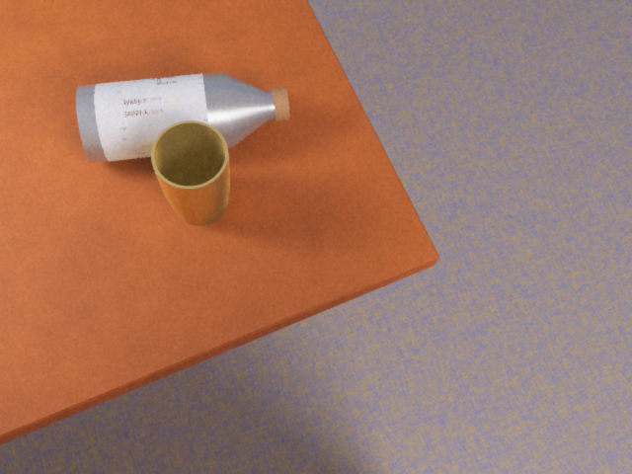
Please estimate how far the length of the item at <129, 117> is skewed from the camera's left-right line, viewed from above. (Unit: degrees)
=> 9
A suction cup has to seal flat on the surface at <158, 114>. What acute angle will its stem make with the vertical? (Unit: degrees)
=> 27
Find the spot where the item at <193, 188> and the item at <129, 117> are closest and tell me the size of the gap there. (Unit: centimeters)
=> 1
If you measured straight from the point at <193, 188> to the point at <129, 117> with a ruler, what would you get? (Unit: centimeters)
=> 10
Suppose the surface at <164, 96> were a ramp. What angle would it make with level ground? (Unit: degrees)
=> 0
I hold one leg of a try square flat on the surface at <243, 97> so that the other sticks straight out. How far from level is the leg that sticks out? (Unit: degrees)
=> 58
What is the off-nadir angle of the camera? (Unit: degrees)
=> 20
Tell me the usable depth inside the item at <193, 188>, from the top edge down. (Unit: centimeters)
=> 9
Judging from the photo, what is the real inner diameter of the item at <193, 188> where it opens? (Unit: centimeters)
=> 6
